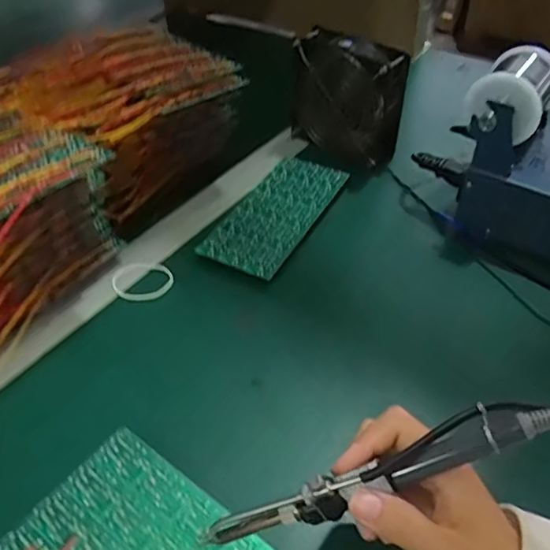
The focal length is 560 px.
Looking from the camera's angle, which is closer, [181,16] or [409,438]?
[409,438]

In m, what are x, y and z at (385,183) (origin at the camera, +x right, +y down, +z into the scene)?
(0.115, -0.095, 0.585)

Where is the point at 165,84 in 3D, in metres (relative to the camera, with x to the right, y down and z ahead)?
(-0.094, -0.163, 0.482)

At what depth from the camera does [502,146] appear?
463 mm

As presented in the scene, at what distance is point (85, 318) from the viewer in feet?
1.54

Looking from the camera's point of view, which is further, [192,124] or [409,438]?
[192,124]

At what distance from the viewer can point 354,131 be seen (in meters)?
0.59

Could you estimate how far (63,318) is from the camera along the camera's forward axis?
18.30 inches

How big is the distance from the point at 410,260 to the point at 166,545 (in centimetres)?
31.6

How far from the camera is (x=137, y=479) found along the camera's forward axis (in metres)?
0.35

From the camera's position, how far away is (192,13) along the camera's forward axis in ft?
3.03

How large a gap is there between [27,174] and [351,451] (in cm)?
27.9

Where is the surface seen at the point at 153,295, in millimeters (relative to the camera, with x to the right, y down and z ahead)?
(-105, 18, 486)

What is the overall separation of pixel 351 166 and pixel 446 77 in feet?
0.77

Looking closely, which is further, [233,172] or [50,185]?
[233,172]

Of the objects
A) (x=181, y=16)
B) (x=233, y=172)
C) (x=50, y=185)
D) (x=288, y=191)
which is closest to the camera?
(x=50, y=185)

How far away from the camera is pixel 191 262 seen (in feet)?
1.65

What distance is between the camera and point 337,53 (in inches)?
21.30

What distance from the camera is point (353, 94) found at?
0.56m

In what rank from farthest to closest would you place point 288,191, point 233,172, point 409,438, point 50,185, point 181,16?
1. point 181,16
2. point 233,172
3. point 288,191
4. point 50,185
5. point 409,438

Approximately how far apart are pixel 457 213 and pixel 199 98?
0.26 meters

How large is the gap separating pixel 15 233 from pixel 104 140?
108 millimetres

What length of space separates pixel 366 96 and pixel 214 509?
15.81 inches
